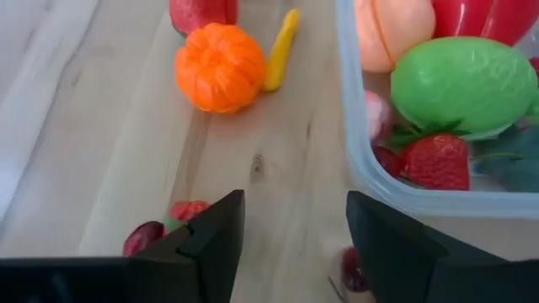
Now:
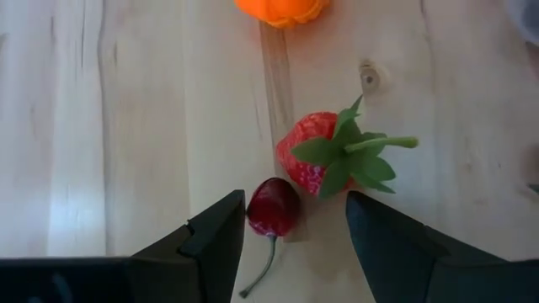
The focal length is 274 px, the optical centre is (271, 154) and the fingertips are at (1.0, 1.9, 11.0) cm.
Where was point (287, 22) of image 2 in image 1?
[210, 110]
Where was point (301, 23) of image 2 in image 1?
[221, 113]
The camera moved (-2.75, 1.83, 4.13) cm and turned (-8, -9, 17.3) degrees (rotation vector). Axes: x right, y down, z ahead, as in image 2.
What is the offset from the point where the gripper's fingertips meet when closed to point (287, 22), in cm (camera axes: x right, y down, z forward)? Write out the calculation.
In image 1: (210, 110)
Lens distortion: small
Corrected for the turn = (210, 110) rotated by (8, 9, -17.3) degrees = (236, 86)
Disparity in y = 86 - 22 = 64 px
Pixels from centre = 86 - 154 = -68 px
Depth = (focal length · move down - pixels from centre · move ahead) / disparity = (274 · 1.83 - (-68) · 4.13) / 64 = (501.42 - (-280.84)) / 64 = 782.26 / 64 = 12.2 cm
Right of the camera = (x - centre x) · depth / focal length = (287 - 271) · 12.2 / 274 = 0.7 cm
Down from the camera = (y - centre y) · depth / focal length = (22 - 154) · 12.2 / 274 = -5.9 cm
From the fingertips = (right, down, depth) - fingertips = (0.7, -5.9, 12.2) - (1.0, 1.9, 11.0) = (-0.3, -7.8, 1.2) cm
Between the fingers? no
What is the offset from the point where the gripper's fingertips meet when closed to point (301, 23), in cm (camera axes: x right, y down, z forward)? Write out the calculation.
In image 1: (221, 113)
Lens distortion: small
Corrected for the turn = (221, 113) rotated by (8, 9, -17.3) degrees = (248, 85)
Disparity in y = 85 - 23 = 62 px
Pixels from centre = 85 - 154 = -69 px
Depth = (focal length · move down - pixels from centre · move ahead) / disparity = (274 · 1.83 - (-69) · 4.13) / 62 = (501.42 - (-284.97)) / 62 = 786.39 / 62 = 12.7 cm
Right of the camera = (x - centre x) · depth / focal length = (301 - 271) · 12.7 / 274 = 1.4 cm
Down from the camera = (y - centre y) · depth / focal length = (23 - 154) · 12.7 / 274 = -6.1 cm
From the fingertips = (right, down, depth) - fingertips = (1.4, -6.1, 12.7) - (1.0, 1.9, 11.0) = (0.4, -8.0, 1.7) cm
Between the fingers? no
